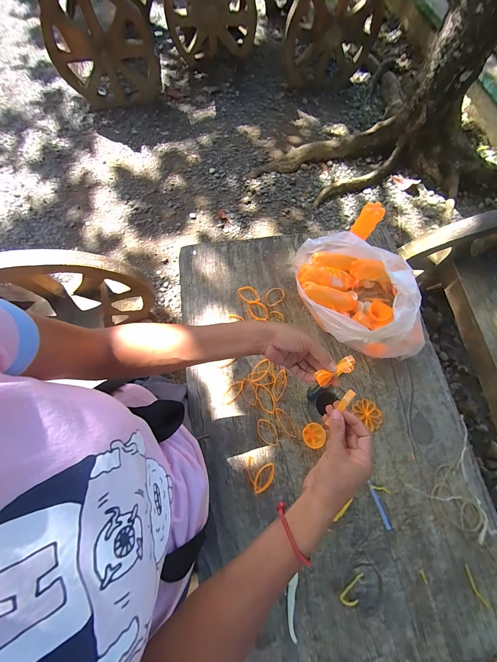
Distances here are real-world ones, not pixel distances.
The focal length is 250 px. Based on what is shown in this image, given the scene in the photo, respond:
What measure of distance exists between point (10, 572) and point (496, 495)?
1659 millimetres

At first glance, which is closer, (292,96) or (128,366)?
(128,366)

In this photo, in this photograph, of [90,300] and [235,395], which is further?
[90,300]

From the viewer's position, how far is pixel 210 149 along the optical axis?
1.754 metres

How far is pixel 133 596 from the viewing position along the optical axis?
197 millimetres

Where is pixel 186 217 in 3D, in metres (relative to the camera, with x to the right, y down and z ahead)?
(-0.397, -0.738, 1.569)

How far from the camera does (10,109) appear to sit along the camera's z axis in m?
1.600

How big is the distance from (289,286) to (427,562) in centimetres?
62.8

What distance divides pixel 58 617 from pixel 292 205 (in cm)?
176.6

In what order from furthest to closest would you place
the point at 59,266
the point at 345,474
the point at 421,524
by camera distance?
1. the point at 59,266
2. the point at 421,524
3. the point at 345,474

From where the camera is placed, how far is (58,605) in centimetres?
16.1

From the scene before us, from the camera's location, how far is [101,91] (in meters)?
1.658

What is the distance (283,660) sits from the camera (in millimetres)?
487

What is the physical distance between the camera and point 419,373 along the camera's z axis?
0.610 m

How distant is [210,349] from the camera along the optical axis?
1.216 feet

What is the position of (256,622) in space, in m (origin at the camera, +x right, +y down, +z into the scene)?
(0.009, 0.287, 0.280)

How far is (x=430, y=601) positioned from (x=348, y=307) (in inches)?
22.60

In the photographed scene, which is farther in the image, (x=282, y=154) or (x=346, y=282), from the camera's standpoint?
(x=282, y=154)

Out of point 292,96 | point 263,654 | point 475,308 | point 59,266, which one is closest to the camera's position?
point 263,654

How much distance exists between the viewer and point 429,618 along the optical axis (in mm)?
503

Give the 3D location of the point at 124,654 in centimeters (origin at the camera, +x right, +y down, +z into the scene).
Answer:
(-8.0, 20.7, 18.5)

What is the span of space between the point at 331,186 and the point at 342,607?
6.132 ft

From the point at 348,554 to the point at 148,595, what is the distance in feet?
1.549
